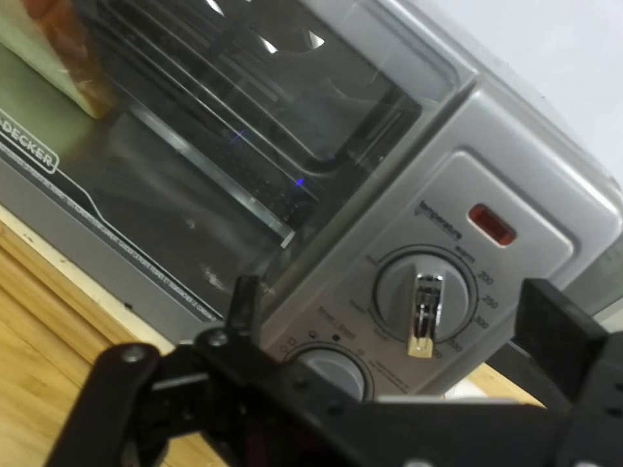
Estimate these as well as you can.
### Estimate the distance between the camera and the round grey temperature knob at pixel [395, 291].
It's about 19 cm away.

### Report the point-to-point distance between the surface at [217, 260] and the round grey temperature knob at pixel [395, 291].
Around 12 cm.

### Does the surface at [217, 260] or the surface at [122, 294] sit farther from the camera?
The surface at [217, 260].

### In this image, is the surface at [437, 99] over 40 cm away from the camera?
No.

